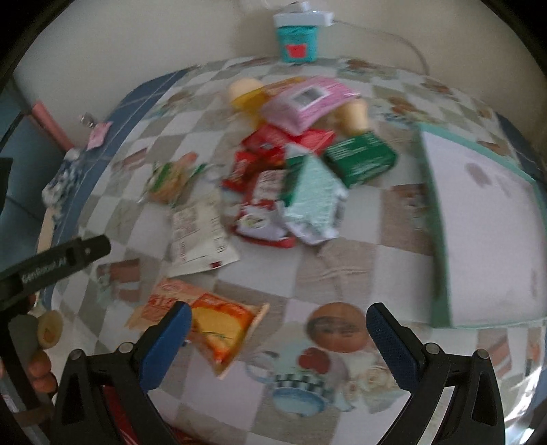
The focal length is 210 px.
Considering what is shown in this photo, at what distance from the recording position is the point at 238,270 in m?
0.18

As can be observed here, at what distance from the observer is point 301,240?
0.590 feet

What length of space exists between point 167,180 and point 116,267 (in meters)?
0.12

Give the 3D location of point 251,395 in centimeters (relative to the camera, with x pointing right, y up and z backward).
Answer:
(-2.0, -12.2, -13.4)

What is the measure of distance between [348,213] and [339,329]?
4.03 inches

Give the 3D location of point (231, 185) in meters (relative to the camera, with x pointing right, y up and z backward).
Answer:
(-0.046, 0.056, -0.203)

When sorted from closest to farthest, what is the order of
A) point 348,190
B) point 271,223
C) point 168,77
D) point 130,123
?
point 271,223 < point 348,190 < point 130,123 < point 168,77

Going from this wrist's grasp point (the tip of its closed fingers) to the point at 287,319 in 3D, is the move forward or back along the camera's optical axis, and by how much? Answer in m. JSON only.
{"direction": "forward", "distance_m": 0.028}

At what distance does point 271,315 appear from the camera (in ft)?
0.52

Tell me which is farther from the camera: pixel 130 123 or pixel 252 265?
pixel 130 123

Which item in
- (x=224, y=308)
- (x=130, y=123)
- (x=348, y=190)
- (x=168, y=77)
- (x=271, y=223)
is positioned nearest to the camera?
(x=224, y=308)

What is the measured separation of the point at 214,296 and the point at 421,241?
0.19 metres

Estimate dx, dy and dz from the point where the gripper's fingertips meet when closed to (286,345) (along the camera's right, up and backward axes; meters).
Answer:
(0.006, -0.044, -0.019)

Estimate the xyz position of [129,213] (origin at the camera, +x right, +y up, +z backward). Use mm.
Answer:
(-193, 36, -223)

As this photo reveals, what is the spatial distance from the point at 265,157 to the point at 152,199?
14.9 centimetres

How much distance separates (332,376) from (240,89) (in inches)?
13.42

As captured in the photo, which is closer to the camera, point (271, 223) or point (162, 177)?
point (271, 223)

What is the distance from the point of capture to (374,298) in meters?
0.15

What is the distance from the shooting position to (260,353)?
0.15 meters

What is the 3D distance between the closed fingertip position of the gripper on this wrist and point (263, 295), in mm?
40

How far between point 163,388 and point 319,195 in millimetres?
220

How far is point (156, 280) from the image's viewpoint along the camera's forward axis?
7.21 inches

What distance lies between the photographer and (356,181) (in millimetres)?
182

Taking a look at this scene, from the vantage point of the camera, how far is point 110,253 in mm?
205

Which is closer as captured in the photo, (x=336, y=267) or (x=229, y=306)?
(x=229, y=306)

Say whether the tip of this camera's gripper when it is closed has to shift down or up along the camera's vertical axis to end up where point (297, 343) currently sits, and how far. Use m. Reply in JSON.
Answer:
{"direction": "down", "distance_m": 0.042}

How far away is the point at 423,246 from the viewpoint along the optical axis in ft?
0.53
